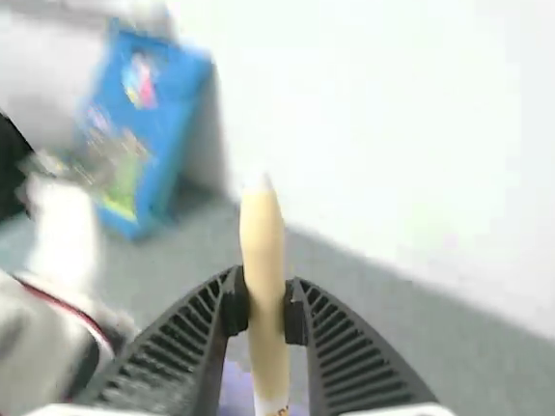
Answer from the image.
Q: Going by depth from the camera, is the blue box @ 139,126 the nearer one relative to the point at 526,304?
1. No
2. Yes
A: 1
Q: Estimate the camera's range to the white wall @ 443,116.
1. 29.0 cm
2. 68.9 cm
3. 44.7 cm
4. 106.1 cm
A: 3
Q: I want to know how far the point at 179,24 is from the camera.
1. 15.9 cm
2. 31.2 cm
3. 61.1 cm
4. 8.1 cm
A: 3
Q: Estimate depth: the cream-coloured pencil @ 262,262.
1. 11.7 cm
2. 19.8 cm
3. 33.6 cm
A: 1
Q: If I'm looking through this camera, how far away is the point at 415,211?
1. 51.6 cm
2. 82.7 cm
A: 1
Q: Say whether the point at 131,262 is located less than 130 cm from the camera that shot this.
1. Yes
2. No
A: 1
